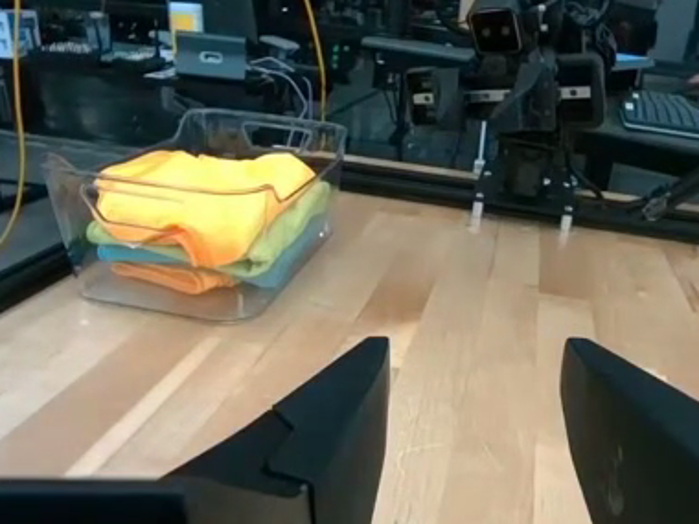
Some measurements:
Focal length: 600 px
- how far away is the point at (670, 260) from the camera in this shot
- Approximately 0.60 m.
- Which is at less depth: the point at (34, 510) or the point at (245, 79)?
- The point at (34, 510) is nearer.
- I want to know how far the point at (28, 223) is from the camera.
- It's 2.96 m away.
- What's the distance to the point at (21, 214) from the camera position?
- About 3.05 m from the camera.
- Has the point at (267, 203) got more than 0.2 m of space between it and the camera?
- Yes.
- The point at (70, 0) is how far from the camera?
- The camera is 2.69 m from the point at (70, 0).
